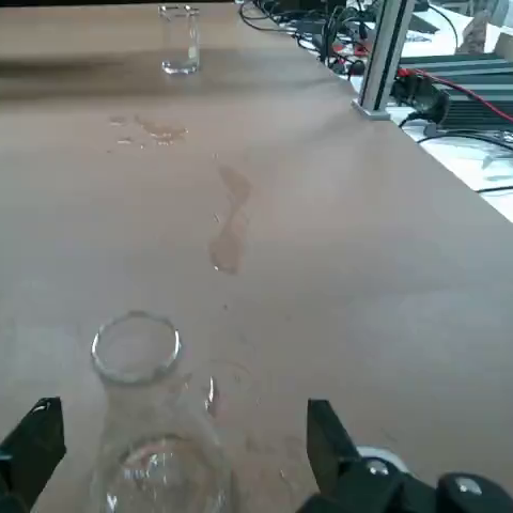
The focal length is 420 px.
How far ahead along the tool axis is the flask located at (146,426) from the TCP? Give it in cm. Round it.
Around 12 cm to go.

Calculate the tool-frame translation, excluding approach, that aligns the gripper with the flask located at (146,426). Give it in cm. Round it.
Go 4 cm left and 8 cm down.

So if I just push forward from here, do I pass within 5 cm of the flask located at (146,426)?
No.

